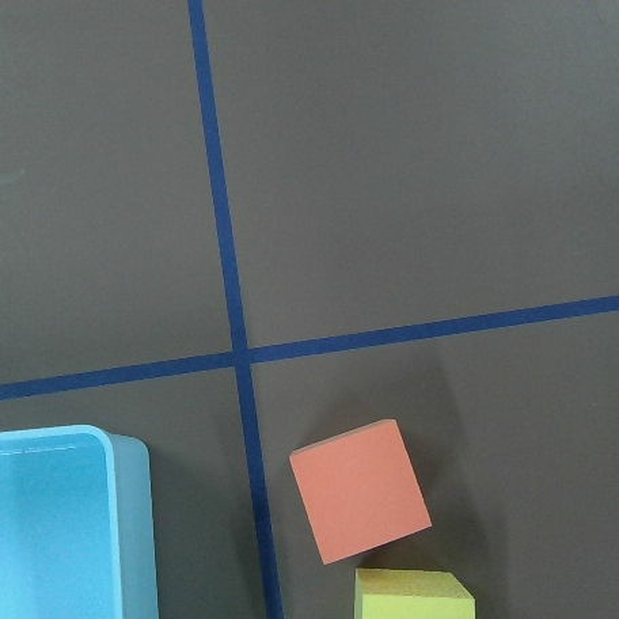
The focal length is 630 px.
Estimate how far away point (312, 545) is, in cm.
40.0
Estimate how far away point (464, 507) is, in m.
0.403
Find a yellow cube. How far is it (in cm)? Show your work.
Pixel: (406, 610)
Edge pixels: (356, 610), (474, 610)
Span in the image = 474 - 356 = 118 px
Actual span ~ 6.3 cm
Distance = focal length * actual span / span in the image = 630 * 6.3 / 118 = 33.6 cm
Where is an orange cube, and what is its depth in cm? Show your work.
Pixel: (356, 475)
Edge pixels: (340, 434), (378, 545)
Span in the image = sqrt((378 - 340)**2 + (545 - 434)**2) = 117 px
Actual span ~ 6.2 cm
Distance = focal length * actual span / span in the image = 630 * 6.2 / 117 = 33.4 cm
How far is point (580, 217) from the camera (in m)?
0.427
